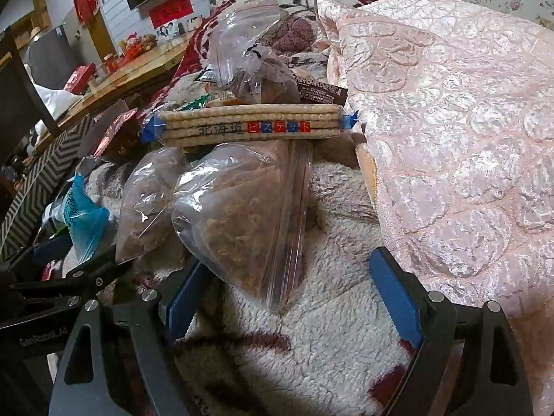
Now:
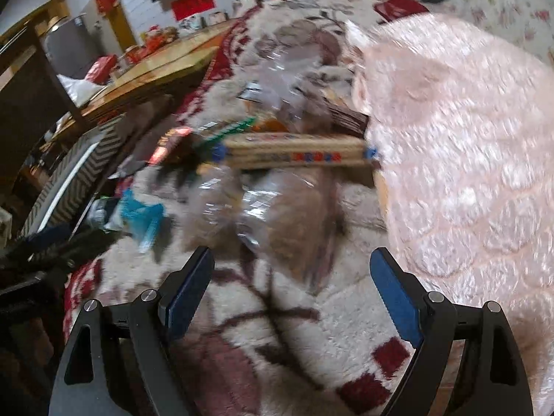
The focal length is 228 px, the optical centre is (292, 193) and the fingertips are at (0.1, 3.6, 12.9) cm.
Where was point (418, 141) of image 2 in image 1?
[409, 107]
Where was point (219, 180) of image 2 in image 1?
[158, 164]
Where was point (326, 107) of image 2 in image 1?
[292, 76]
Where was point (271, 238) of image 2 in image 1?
[211, 234]
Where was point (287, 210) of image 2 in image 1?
[234, 194]
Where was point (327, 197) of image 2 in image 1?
[292, 178]
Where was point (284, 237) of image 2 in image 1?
[231, 233]
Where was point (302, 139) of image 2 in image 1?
[259, 107]
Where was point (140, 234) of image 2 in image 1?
[79, 242]
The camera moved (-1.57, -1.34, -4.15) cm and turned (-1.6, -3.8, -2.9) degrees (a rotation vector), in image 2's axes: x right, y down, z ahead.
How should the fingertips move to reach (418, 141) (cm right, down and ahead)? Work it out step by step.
Match in image 1: (409, 107)
Lens distortion: too large to triangulate
Depth by eye ≈ 15.9 cm
Right of the camera ≈ 10.2 cm
Down from the camera ≈ -4.2 cm
From the fingertips = (right, down, depth) - fingertips = (10.2, -4.2, 15.9) - (0.1, 3.6, 12.9) = (10.1, -7.8, 3.0) cm
Between the fingers? no
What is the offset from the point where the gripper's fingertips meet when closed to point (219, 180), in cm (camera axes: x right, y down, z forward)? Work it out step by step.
Match in image 1: (158, 164)
Lens distortion: too large to triangulate
Depth by eye ≈ 15.5 cm
Right of the camera = (x - centre x) · depth / focal length = (219 - 292) · 15.5 / 228 = -5.0 cm
Down from the camera = (y - centre y) · depth / focal length = (180 - 193) · 15.5 / 228 = -0.9 cm
From the fingertips = (right, down, depth) - fingertips = (-5.0, -0.9, 15.5) - (0.1, 3.6, 12.9) = (-5.1, -4.5, 2.6) cm
Between the fingers? no
